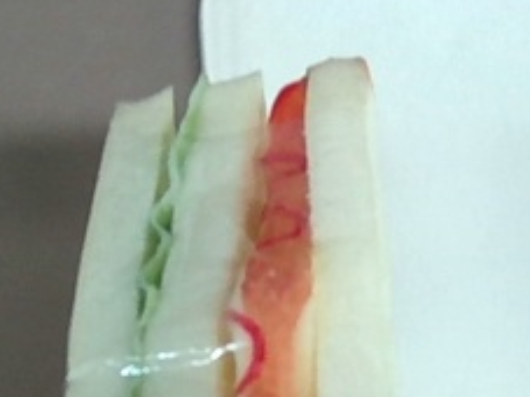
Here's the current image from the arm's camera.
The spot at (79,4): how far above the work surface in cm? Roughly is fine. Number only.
0
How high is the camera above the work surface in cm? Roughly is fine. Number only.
34
